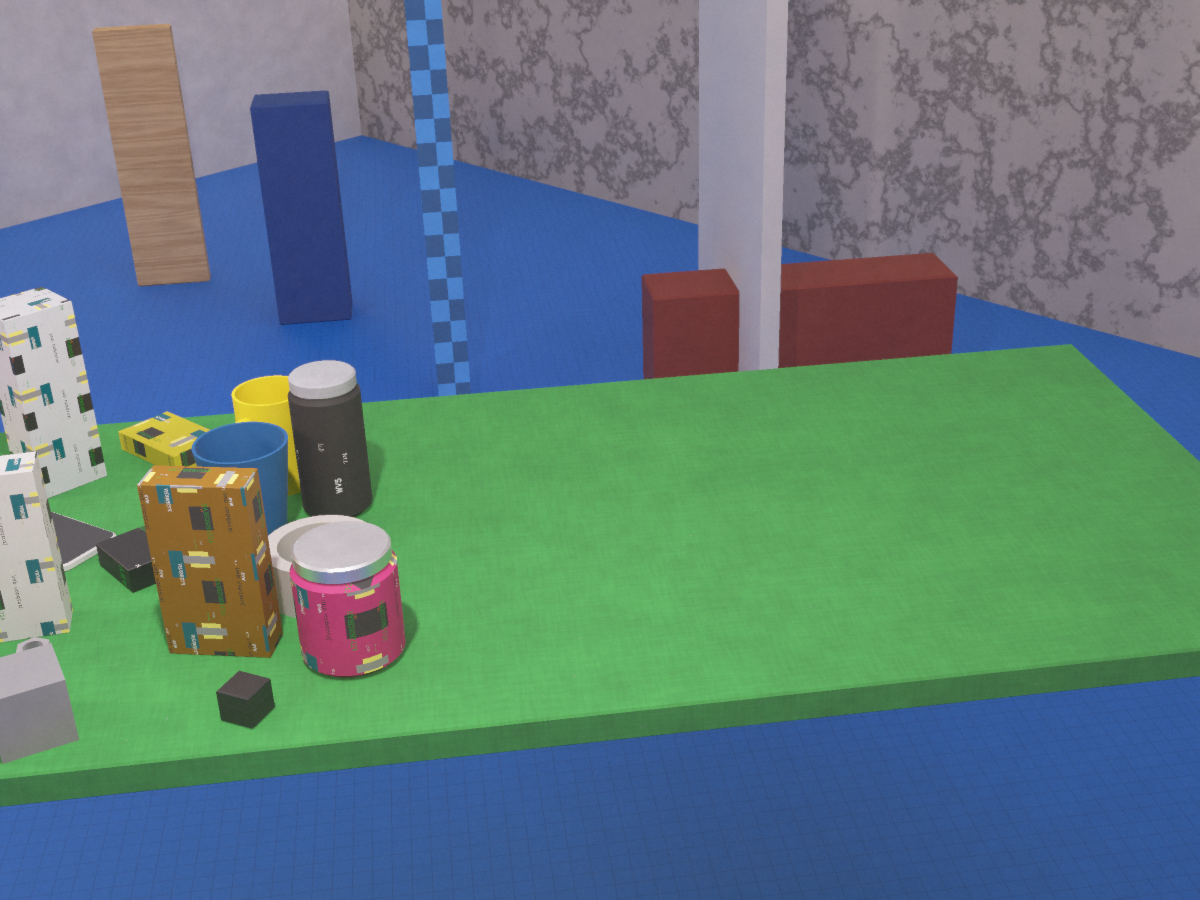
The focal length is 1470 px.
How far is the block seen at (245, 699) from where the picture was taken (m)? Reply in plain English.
Estimated at 1.153 m.
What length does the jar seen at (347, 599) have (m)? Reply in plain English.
close to 0.128 m
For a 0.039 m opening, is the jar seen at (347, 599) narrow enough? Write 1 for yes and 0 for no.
0
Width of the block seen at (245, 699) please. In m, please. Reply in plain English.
Around 0.048 m across.
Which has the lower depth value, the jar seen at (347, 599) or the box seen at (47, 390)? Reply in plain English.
Should be the jar.
